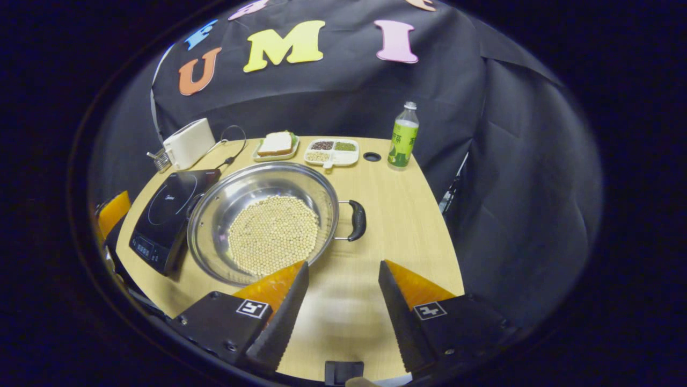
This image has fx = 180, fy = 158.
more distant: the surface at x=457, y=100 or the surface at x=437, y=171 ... surface at x=437, y=171
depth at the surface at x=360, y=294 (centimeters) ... 22.6
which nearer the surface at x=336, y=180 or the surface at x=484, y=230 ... surface at x=336, y=180
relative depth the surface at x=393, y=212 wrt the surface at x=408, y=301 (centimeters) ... 27.6
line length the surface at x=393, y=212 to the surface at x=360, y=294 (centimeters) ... 20.2
